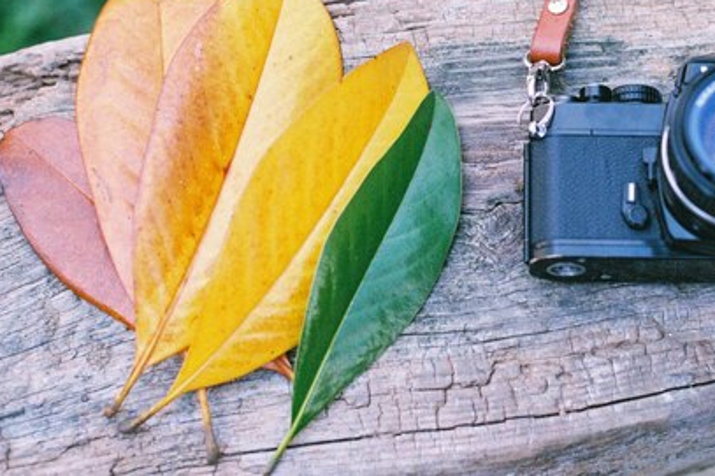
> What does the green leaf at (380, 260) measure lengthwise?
Approximately 16.2 cm
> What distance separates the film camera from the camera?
Approximately 66.6 cm
